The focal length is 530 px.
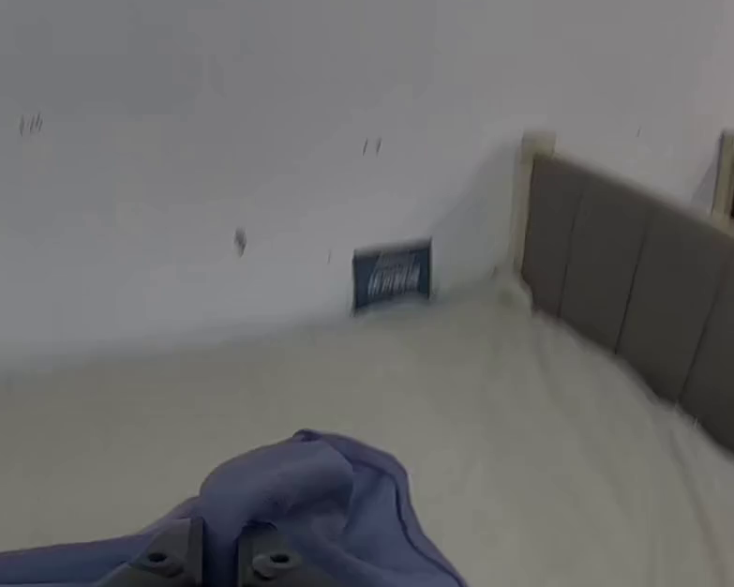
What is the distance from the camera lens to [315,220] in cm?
101.8

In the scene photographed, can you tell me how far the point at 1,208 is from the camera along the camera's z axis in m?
0.776

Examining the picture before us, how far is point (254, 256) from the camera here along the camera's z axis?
39.37 inches

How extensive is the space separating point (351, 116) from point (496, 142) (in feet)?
1.095

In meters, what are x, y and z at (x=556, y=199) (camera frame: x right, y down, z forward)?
(0.362, -0.173, 0.970)

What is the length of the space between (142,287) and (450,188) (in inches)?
25.64

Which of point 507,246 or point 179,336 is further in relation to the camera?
point 507,246

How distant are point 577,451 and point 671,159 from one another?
1.019 metres

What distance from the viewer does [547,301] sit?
1030 mm

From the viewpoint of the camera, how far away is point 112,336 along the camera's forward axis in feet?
3.124

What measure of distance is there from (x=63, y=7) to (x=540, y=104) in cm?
96.1

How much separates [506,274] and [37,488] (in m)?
0.978

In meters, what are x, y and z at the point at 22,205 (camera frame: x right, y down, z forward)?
(-0.597, -0.160, 0.790)

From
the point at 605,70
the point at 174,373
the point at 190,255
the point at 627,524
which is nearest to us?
the point at 627,524

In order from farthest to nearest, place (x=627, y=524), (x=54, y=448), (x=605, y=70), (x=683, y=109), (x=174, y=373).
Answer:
(x=683, y=109), (x=605, y=70), (x=174, y=373), (x=54, y=448), (x=627, y=524)

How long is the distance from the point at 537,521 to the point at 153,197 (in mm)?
791

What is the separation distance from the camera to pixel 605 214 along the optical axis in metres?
0.850

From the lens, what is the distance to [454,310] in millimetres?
1068

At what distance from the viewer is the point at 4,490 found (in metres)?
0.584

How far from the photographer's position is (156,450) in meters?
0.696

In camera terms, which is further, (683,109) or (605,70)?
(683,109)

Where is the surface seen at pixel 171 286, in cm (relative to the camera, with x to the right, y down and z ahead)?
(-36.9, -1.4, 95.9)

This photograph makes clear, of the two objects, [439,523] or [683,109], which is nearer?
[439,523]
